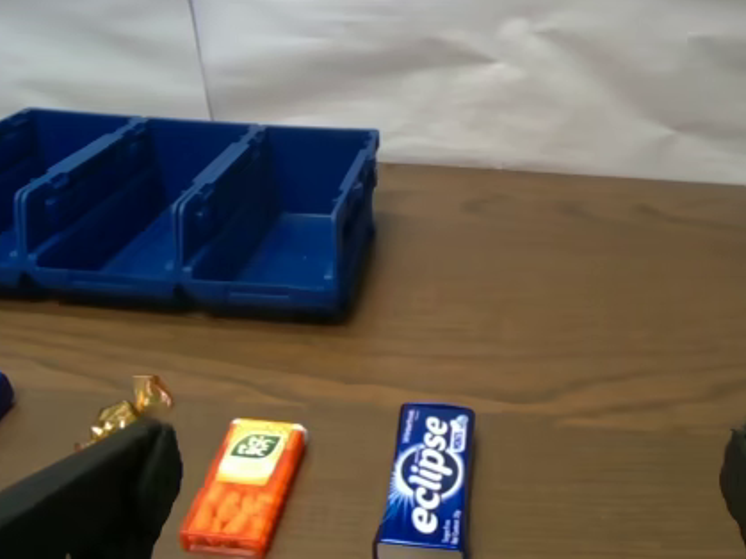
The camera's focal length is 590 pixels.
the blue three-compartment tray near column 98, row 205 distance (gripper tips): 41.6 centimetres
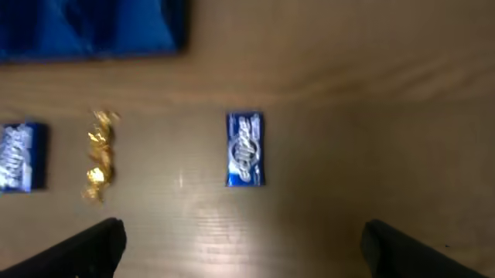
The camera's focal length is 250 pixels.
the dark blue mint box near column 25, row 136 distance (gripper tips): 29.9 centimetres
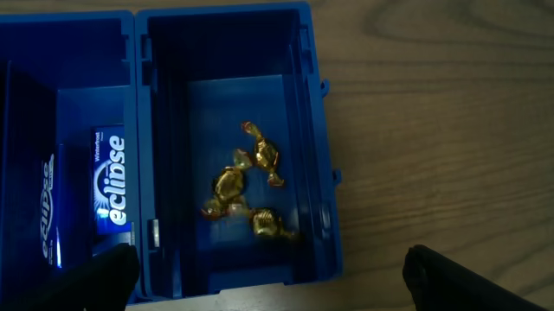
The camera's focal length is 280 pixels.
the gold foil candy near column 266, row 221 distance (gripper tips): 11.4 centimetres
